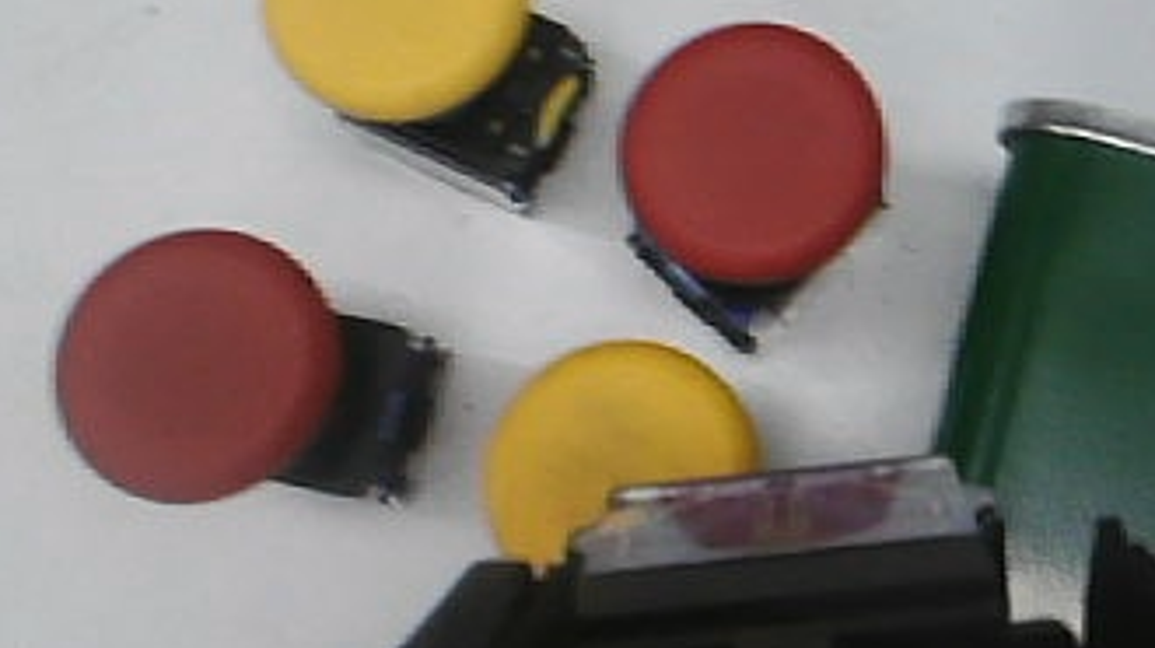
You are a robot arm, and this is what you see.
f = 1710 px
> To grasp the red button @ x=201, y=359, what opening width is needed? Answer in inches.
1.5 in
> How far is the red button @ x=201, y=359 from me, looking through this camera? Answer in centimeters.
23.7 cm
